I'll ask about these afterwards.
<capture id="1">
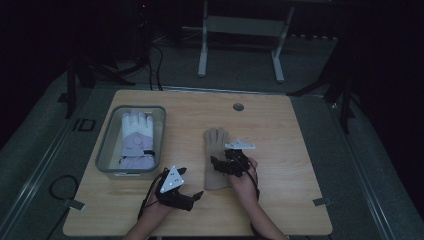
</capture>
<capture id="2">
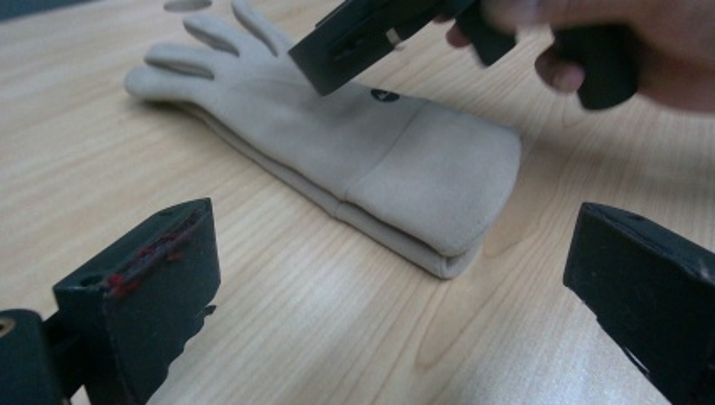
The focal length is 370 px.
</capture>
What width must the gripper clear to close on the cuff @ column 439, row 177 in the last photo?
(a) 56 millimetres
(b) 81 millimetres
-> (a)
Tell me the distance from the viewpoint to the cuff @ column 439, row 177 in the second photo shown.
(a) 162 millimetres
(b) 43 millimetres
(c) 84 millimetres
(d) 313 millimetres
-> (a)
